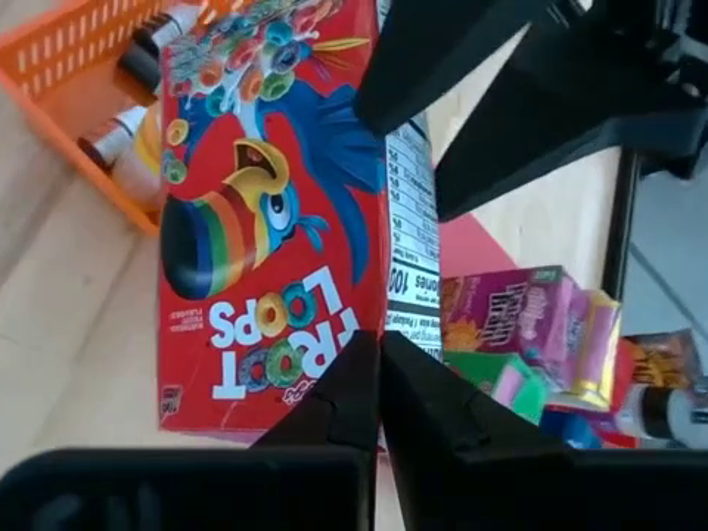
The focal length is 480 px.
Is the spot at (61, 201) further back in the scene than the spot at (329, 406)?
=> yes
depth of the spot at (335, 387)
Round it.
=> 3 inches
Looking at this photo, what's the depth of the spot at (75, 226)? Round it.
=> 10 inches
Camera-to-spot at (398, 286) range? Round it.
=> 4 inches
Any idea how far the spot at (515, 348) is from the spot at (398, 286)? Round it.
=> 8 inches
